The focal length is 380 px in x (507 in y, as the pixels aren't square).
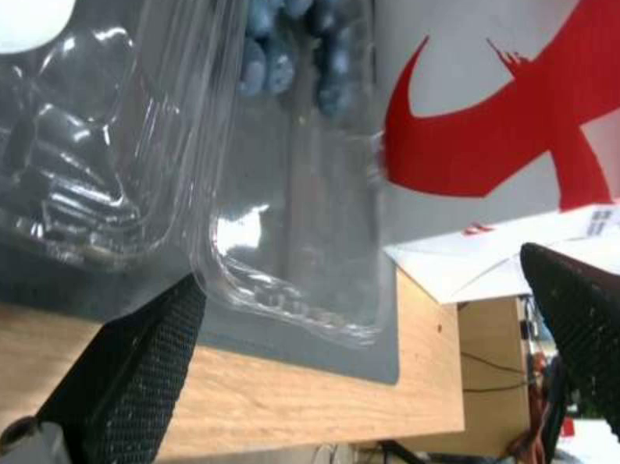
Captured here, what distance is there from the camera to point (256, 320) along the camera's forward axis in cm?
17.4

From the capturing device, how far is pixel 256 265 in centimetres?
17.8

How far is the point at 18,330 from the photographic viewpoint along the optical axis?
0.099 metres

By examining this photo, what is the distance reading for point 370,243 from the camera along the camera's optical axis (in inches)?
11.34

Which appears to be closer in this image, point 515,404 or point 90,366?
point 90,366

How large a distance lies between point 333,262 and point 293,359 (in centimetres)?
6.0

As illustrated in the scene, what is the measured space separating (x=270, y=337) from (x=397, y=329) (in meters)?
0.169

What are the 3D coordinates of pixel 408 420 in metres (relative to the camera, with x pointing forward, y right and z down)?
(0.321, 0.085, 0.122)

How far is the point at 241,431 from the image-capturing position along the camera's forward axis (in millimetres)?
160

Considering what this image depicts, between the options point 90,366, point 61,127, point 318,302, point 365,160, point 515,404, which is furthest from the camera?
point 515,404

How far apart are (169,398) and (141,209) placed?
0.179ft

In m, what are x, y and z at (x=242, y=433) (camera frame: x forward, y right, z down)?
(0.160, -0.028, 0.064)

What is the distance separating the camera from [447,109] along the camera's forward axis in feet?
0.938

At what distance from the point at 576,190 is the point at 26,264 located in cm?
27.6

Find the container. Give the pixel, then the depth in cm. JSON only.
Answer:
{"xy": [298, 210], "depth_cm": 21.1}

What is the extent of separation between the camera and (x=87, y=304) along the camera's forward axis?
11.4 cm

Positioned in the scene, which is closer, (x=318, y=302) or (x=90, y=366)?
(x=90, y=366)

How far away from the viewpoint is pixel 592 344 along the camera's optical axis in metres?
0.085
